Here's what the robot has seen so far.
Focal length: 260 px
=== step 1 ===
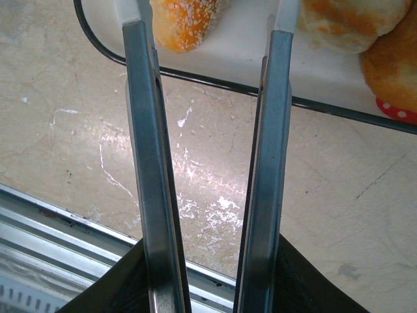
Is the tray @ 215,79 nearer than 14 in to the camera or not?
yes

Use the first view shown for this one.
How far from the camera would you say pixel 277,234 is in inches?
Looks like 3.0 in.

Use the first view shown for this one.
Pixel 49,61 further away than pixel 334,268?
no

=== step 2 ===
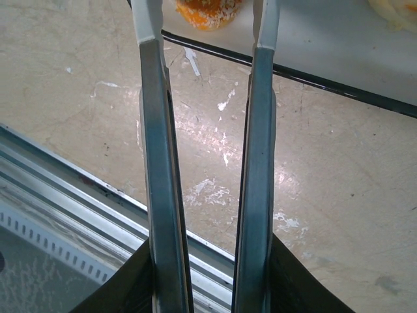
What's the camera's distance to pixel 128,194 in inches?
Roughly 10.2 in from the viewpoint.

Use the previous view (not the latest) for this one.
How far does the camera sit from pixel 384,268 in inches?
Around 9.4 in.

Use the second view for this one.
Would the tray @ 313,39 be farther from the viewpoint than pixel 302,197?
no

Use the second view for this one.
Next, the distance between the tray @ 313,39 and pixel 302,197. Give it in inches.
Around 4.7 in.

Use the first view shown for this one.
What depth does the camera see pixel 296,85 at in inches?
About 7.5 in.

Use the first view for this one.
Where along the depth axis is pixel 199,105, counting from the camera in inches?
It's roughly 8.1 in from the lens.

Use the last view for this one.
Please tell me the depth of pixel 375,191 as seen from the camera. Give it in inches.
About 7.6 in.

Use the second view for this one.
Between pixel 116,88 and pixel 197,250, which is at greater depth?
Pixel 197,250 is deeper.

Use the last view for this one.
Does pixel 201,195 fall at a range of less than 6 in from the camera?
no

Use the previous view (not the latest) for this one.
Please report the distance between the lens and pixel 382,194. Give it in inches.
Estimated at 8.5 in.

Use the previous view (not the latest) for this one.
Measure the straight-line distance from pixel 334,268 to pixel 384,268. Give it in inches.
Just about 1.8 in.

